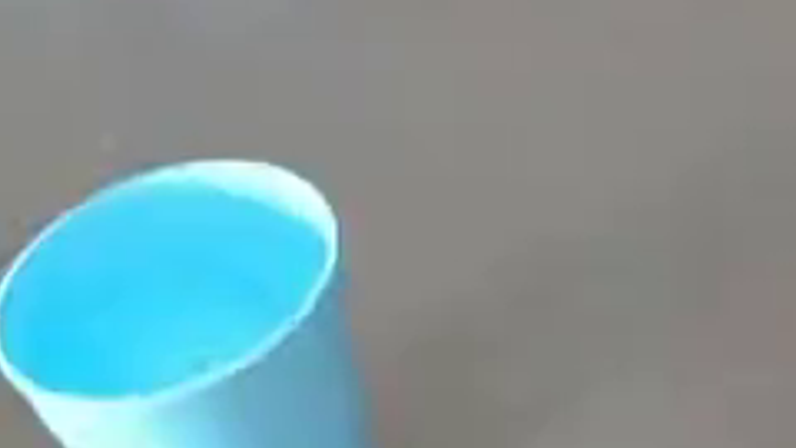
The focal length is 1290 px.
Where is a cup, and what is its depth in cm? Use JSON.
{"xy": [170, 330], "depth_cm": 32.8}
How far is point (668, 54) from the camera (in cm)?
46.7
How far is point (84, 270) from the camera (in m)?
0.310
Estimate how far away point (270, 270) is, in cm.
32.4
